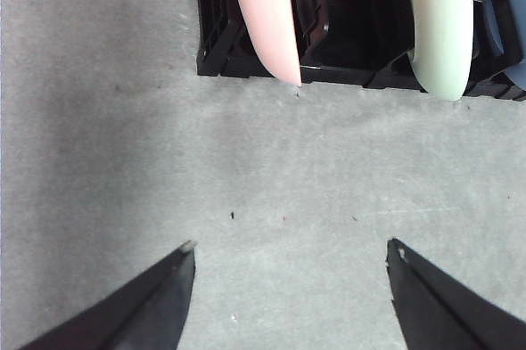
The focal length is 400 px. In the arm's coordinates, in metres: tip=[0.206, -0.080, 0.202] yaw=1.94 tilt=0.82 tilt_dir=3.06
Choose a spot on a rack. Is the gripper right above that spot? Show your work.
Rack: at (348, 31)
Spot straight below the gripper: (181, 283)
Gap right in the image ≈ 0.129 m
Gap up in the image ≈ 0.232 m
Image right, in the arm's axes = (cos(yaw), sin(yaw)) = (cos(1.94), sin(1.94)) = (-0.361, 0.933)
Image up, in the arm's axes = (-sin(yaw), cos(yaw)) = (-0.933, -0.361)
Move = gap right × image right + gap up × image up = 0.129 × (-0.361, 0.933) + 0.232 × (-0.933, -0.361) = (-0.263, 0.037) m
New position = tip + move = (0.206, -0.080) + (-0.263, 0.037) = (-0.057, -0.043) m
Length of the move = √((-0.263)² + 0.037²) = 0.266 m
Lined up (within 0.02 m)? 0.266 ≥ 0.02, so no
